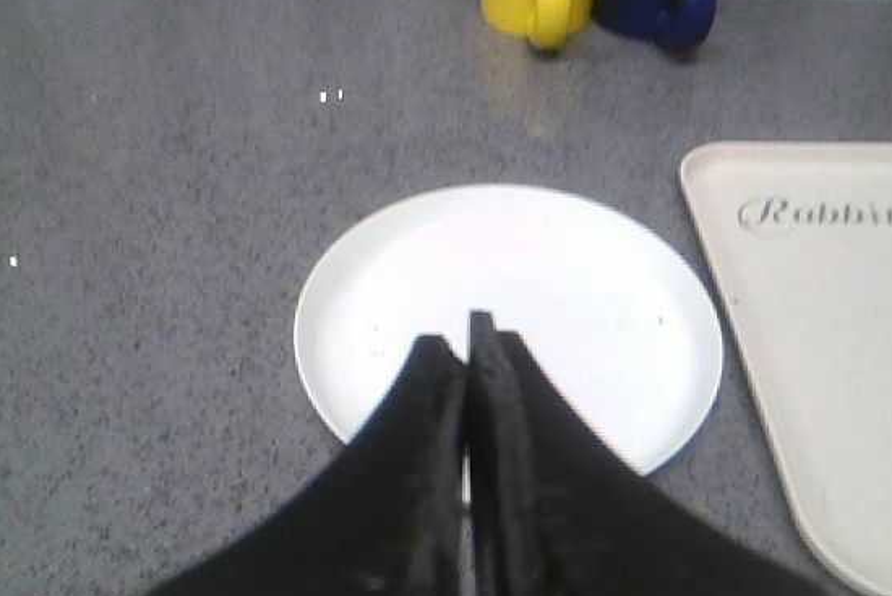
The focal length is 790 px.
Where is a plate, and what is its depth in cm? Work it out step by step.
Location: (615, 317)
Edge pixels: (300, 297), (721, 345)
Apparent size = √((721 - 300)² + (345 - 297)²) = 424 px
Real size ≈ 18.6 cm
Depth = focal length · real size / apparent size = 790 · 18.6 / 424 = 34.7 cm
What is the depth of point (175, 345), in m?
0.363
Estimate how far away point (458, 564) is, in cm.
7.7
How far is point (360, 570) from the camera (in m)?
0.061
